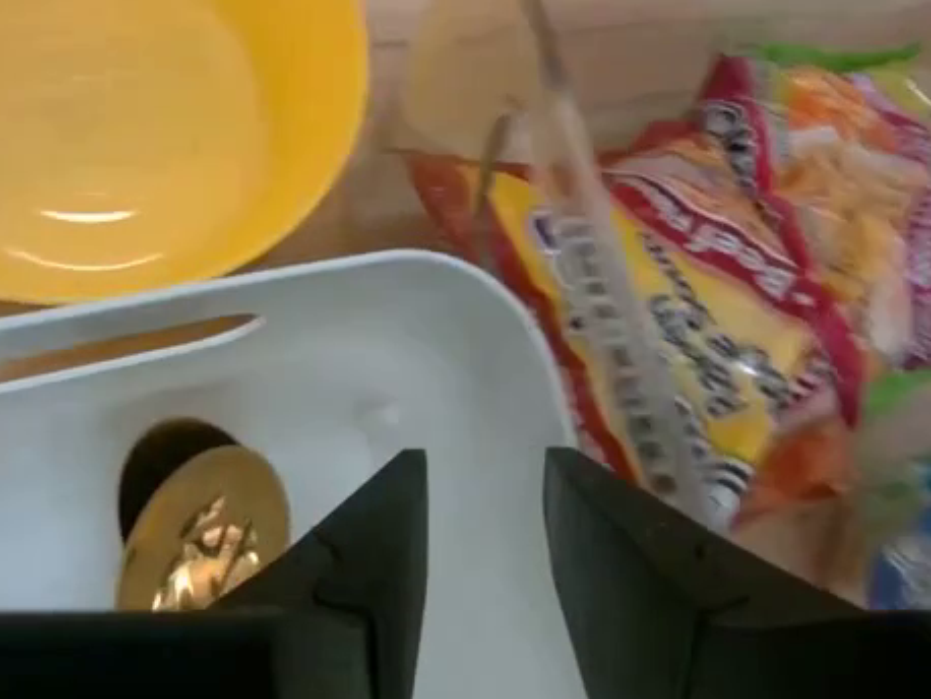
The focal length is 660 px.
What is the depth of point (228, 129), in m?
0.170
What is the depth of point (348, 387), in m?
0.160
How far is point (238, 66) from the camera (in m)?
0.171
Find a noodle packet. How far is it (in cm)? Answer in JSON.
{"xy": [822, 131], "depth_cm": 21.0}
